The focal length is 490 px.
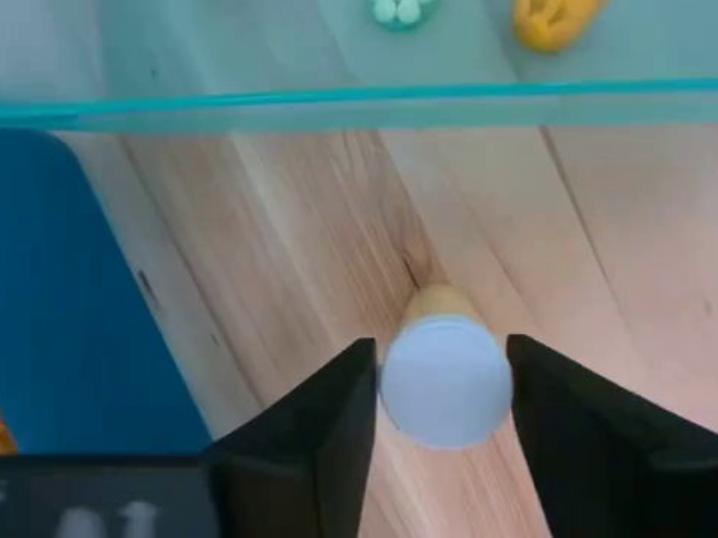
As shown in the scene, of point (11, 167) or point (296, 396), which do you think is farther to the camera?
point (11, 167)

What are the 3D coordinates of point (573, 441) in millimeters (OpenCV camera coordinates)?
(32, 26, 70)

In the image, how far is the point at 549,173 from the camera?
14.6cm

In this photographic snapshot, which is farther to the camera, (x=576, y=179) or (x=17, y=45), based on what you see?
(x=17, y=45)

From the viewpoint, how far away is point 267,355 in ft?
0.56

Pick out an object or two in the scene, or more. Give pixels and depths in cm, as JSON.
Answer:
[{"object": "medicine bottle", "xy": [445, 378], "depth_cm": 9.5}]

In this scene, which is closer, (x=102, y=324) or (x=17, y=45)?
(x=102, y=324)

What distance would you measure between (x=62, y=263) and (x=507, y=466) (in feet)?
0.49

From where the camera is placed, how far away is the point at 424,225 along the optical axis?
15.5cm

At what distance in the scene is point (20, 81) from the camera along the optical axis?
0.605 feet

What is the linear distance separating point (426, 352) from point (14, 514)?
0.07 m

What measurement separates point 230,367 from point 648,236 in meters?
0.14

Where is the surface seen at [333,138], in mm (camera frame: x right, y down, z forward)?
(-8, -42, 157)

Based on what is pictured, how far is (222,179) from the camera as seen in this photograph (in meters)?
0.17

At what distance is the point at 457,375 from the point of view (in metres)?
0.10

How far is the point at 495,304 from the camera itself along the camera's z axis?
15.3 centimetres

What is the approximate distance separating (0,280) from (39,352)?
0.02 meters

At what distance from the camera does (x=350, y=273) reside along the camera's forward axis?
0.16 m
